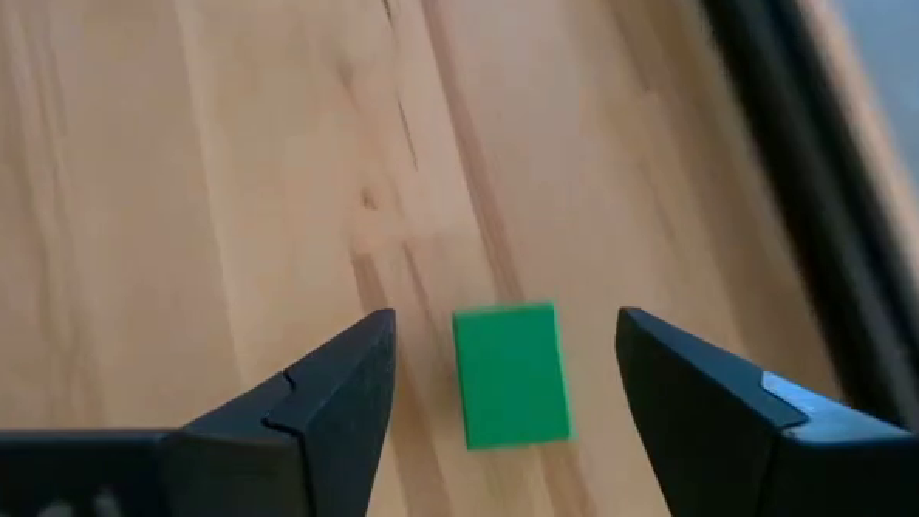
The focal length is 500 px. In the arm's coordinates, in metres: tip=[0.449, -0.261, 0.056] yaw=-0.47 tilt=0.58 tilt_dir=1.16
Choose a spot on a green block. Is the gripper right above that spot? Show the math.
Green block: pixel (508, 347)
Where the gripper would land: (505, 334)
Gap right in the image ≈ 0.001 m
Gap up in the image ≈ -0.004 m
Image right, in the arm's axes = (cos(yaw), sin(yaw)) = (cos(-0.47), sin(-0.47)) = (0.892, -0.453)
Image up, in the arm's axes = (-sin(yaw), cos(yaw)) = (0.453, 0.892)
Move = gap right × image right + gap up × image up = 0.001 × (0.892, -0.453) + (-0.004) × (0.453, 0.892) = (-0.001, -0.004) m
Goal = tip + move = (0.449, -0.261) + (-0.001, -0.004) = (0.448, -0.265) m
Length of the move = √((-0.001)² + (-0.004)²) = 0.004 m
Lined up (within 0.02 m)? 0.004 < 0.02, so yes
